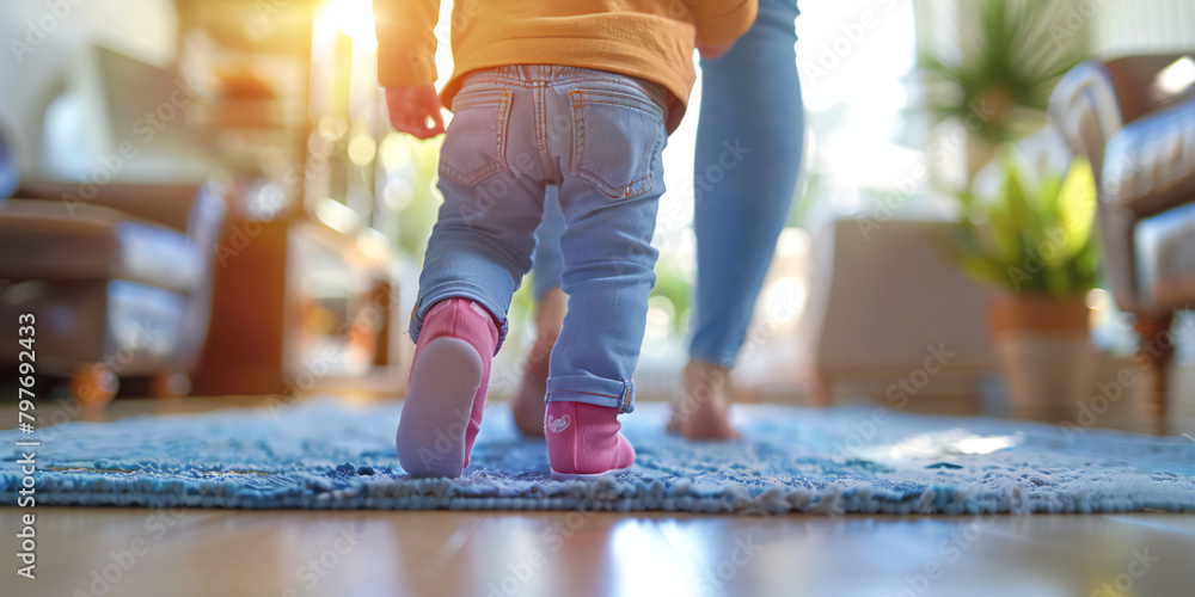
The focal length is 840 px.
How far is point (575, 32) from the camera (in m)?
0.796
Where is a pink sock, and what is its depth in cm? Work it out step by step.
Pixel: (446, 388)
Endpoints: (427, 475), (467, 299)
Apparent size = √((467 - 427)² + (475 - 299)²) = 180 px
True size ≈ 15.6 cm
Distance = focal length · true size / apparent size = 840 · 15.6 / 180 = 72.8 cm
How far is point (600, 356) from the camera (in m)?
0.779
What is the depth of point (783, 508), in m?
0.683
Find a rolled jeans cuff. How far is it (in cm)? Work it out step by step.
Pixel: (454, 294)
Endpoints: (415, 305), (503, 314)
Apparent size = √((503 - 415)² + (314 - 305)²) = 88 px
True size ≈ 8.1 cm
Distance = focal length · true size / apparent size = 840 · 8.1 / 88 = 77.3 cm
